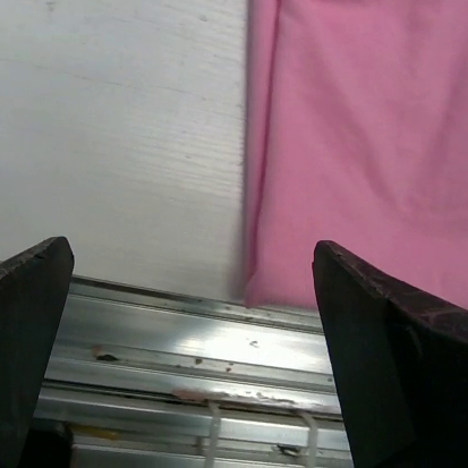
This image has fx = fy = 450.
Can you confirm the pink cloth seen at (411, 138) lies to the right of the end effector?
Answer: Yes
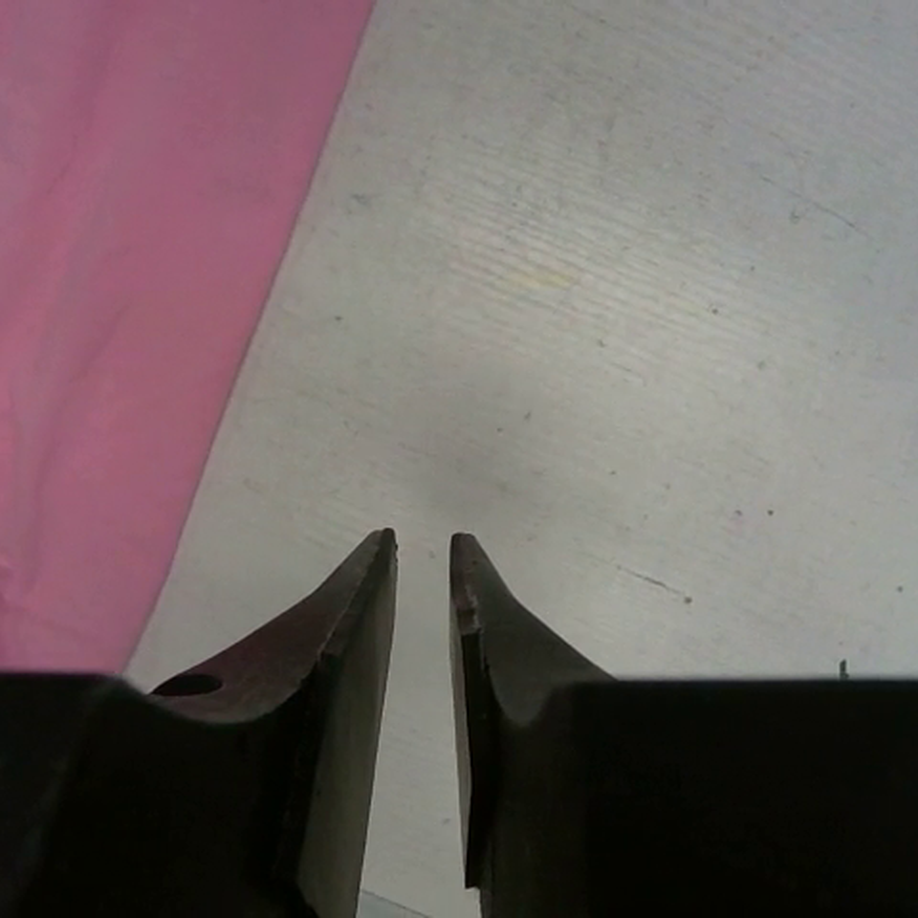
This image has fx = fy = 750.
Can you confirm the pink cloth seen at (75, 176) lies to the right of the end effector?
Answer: No
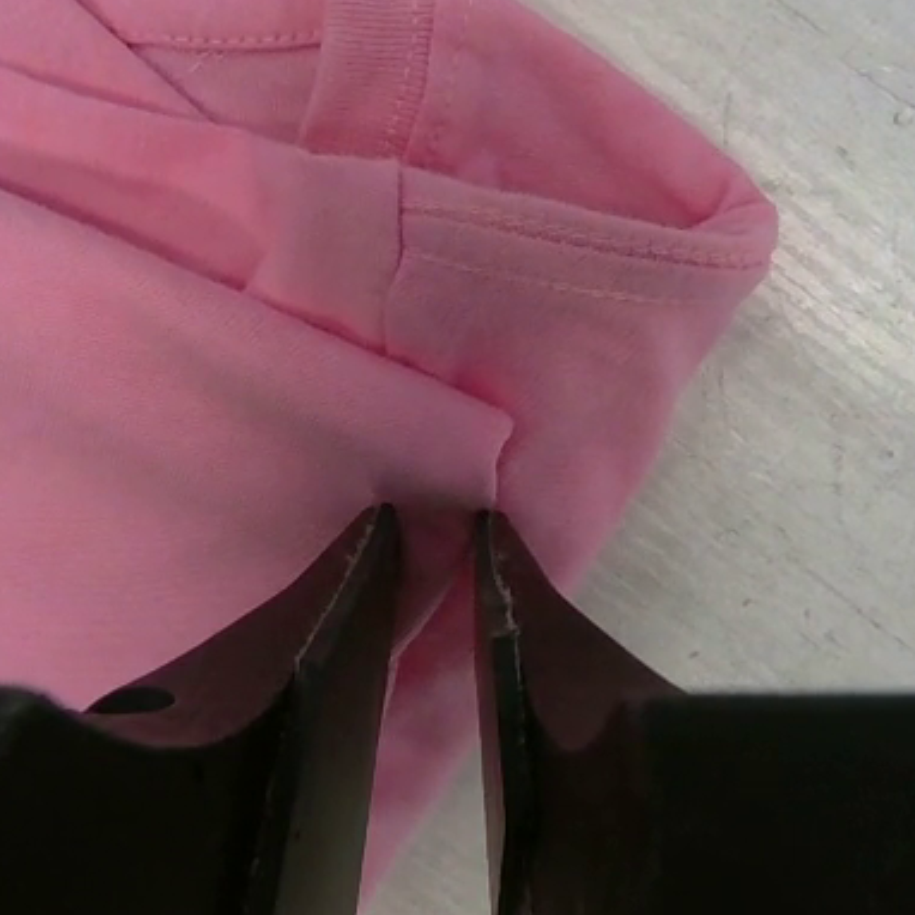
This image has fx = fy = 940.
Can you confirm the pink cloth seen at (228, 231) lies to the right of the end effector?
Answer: No
